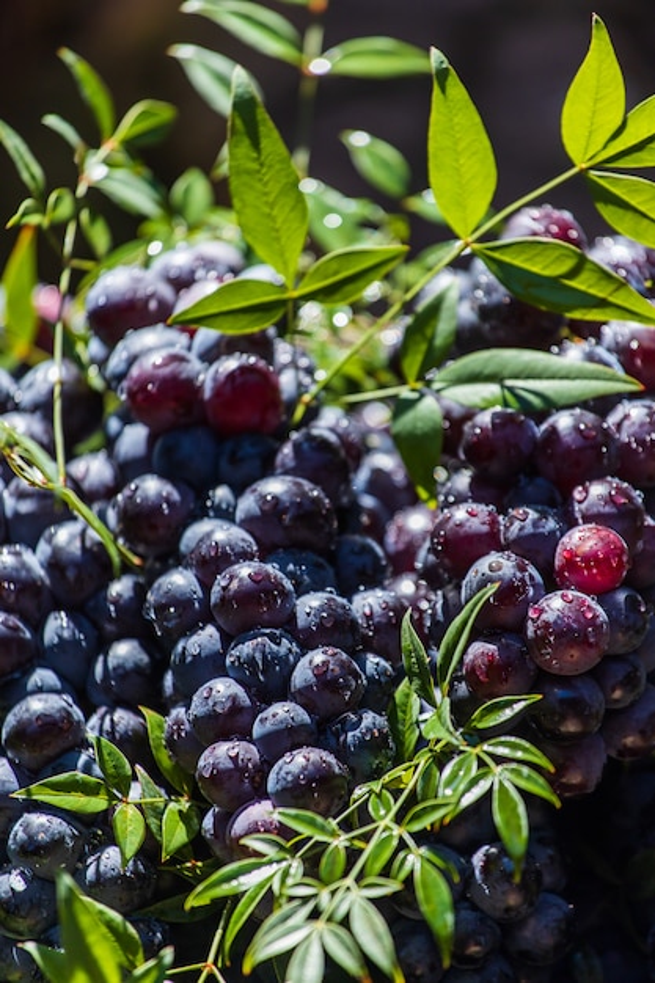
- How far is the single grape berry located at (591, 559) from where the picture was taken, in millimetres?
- Its depth is about 339 mm.
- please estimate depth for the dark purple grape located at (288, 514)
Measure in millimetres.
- About 353 mm from the camera.
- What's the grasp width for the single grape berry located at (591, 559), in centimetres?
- Approximately 1.5 cm.
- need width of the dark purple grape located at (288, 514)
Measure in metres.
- 0.021 m or so.
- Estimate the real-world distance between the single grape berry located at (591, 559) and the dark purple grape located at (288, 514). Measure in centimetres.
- About 6.1 cm, straight-line.
